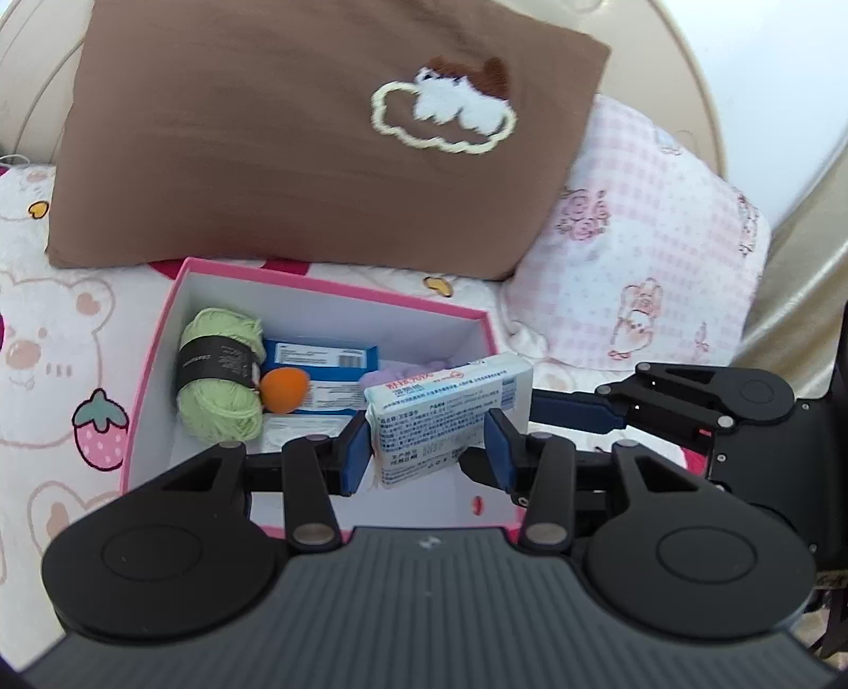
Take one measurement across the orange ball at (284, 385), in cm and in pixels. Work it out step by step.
Real size ≈ 4.1 cm
Edges: (284, 367), (284, 414)
Size in the image = 414 − 367 = 47 px
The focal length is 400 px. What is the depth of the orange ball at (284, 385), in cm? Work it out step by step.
Depth = focal length × real size / size in the image = 400 × 4.1 / 47 = 34.9 cm
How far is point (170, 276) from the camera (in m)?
0.368
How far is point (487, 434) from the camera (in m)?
0.137
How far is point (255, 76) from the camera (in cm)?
30.2
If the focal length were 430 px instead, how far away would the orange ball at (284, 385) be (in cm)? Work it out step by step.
Depth = focal length × real size / size in the image = 430 × 4.1 / 47 = 37.5 cm
